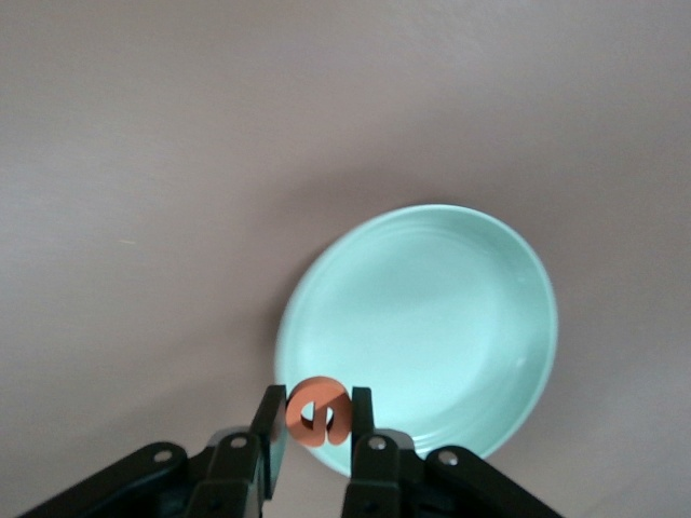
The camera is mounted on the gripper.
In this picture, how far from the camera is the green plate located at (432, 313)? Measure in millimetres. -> about 296 mm
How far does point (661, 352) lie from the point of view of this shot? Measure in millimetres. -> about 358 mm
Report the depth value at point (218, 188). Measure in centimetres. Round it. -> about 25 cm
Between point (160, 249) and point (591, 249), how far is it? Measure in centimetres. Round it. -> about 31 cm
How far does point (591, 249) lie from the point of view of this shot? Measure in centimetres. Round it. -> about 32 cm
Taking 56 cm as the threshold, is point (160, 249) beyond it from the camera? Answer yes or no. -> no
